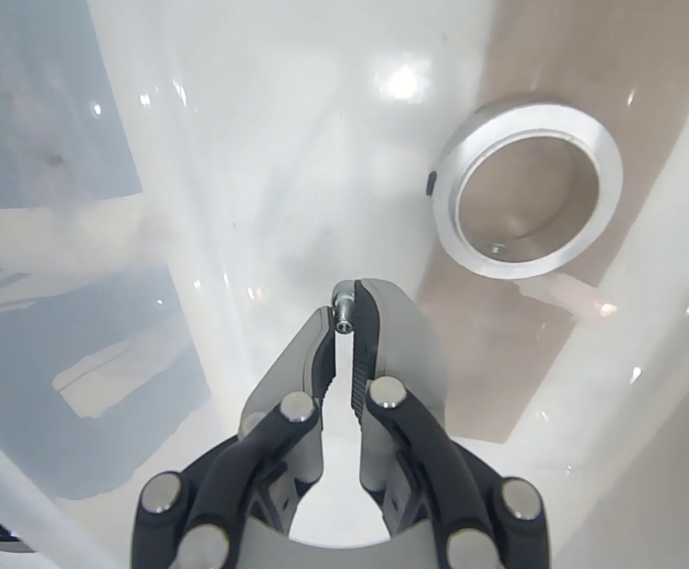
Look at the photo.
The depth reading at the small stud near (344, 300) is 13 cm.
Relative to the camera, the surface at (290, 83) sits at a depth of 10 cm.
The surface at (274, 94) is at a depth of 11 cm.
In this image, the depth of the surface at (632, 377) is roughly 15 cm.
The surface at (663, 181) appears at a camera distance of 11 cm.
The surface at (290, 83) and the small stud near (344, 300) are 7 cm apart.
